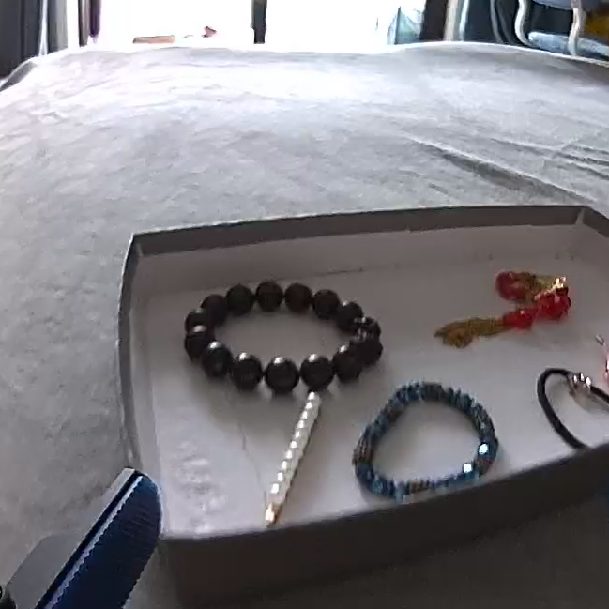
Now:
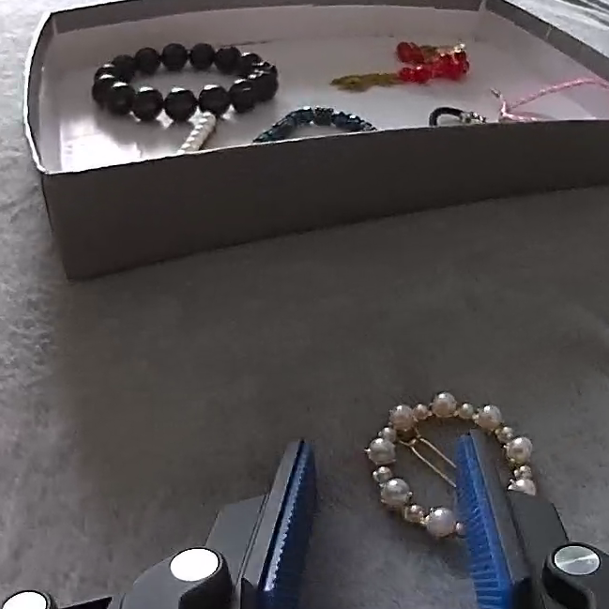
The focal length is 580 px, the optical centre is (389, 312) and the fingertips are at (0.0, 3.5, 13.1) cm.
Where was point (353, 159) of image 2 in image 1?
[477, 505]
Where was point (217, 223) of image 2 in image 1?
[336, 565]
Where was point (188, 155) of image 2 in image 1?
[305, 504]
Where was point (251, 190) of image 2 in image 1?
[370, 540]
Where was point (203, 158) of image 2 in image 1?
[323, 523]
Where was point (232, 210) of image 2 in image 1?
[353, 556]
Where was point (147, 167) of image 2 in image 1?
[273, 537]
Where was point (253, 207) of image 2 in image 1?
[374, 551]
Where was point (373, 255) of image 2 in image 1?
[488, 584]
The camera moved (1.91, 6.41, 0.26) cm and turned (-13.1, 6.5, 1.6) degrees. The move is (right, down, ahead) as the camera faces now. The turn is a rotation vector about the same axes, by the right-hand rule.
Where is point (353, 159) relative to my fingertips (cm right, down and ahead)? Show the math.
Same point in image 1: (477, 505)
Lens distortion: small
Without the rotation = (477, 505) rotated by (13.1, -6.5, -1.6) degrees = (411, 363)
Shift in y = 363 - 159 = 204 px
Pixels from centre = 363 - 312 = 51 px
Depth = (focal length × move down - pixels from centre × move ahead) / shift = (580 × 6.41 - 51 × 0.26) / 204 = (3717.8 - 13.26) / 204 = 3704.54 / 204 = 18.2 cm
Right of the camera = (x - centre x) × depth / focal length = (353 - 389) × 18.2 / 580 = -1.1 cm
Down from the camera = (y - centre y) × depth / focal length = (159 - 312) × 18.2 / 580 = -4.8 cm
From the fingertips = (right, down, depth) - fingertips = (-1.1, -4.8, 18.2) - (0.0, 3.5, 13.1) = (-1.1, -8.3, 5.1) cm
Between the fingers? no
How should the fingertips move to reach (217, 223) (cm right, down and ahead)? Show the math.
Same point in image 1: (336, 565)
Lens distortion: too large to triangulate
Estimated depth ≈ 16.7 cm
Right of the camera ≈ -5.2 cm
Down from the camera ≈ -2.7 cm
From the fingertips = (right, down, depth) - fingertips = (-5.2, -2.7, 16.7) - (0.0, 3.5, 13.1) = (-5.2, -6.2, 3.6) cm
Between the fingers? no
